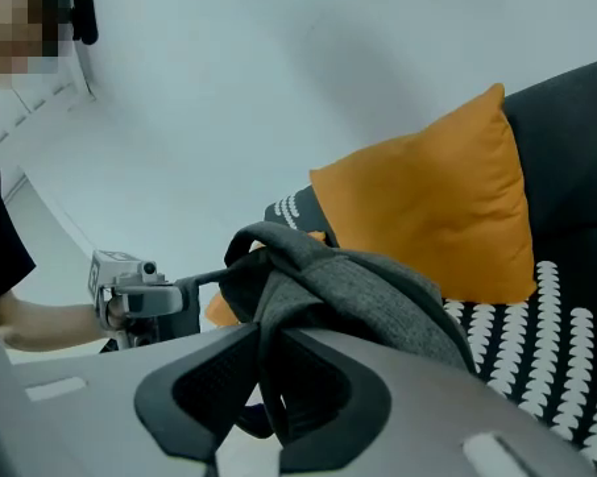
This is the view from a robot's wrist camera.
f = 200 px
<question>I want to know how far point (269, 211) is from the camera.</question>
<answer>1.064 m</answer>
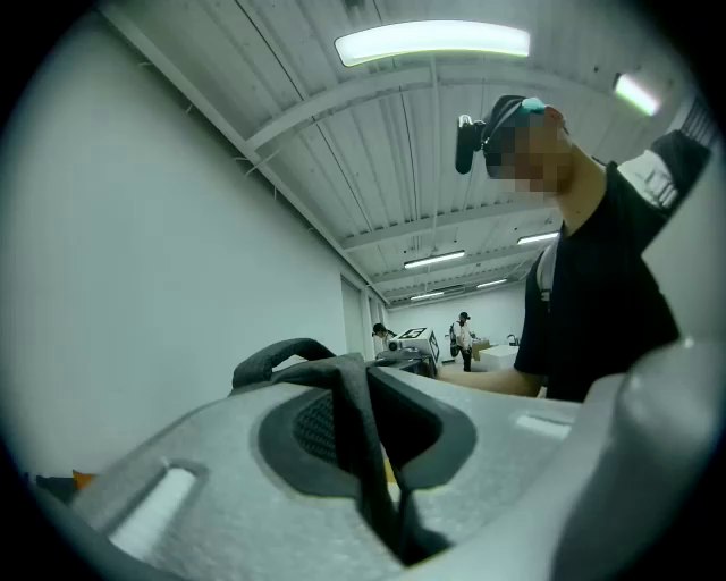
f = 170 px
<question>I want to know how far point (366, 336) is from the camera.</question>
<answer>3.864 m</answer>
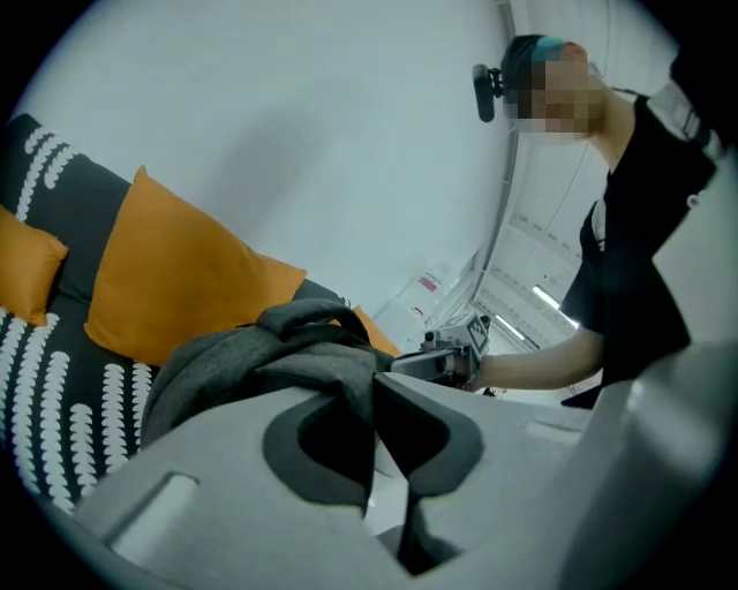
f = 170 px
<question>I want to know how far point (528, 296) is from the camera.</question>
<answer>2.958 m</answer>
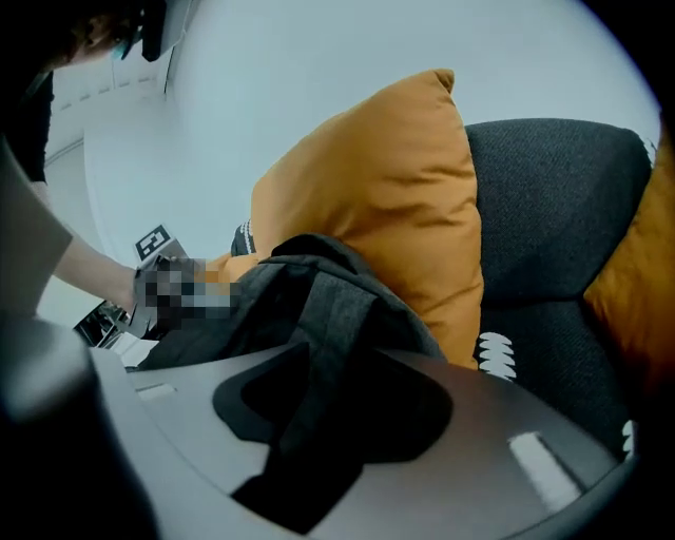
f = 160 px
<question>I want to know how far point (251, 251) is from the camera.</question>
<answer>0.700 m</answer>
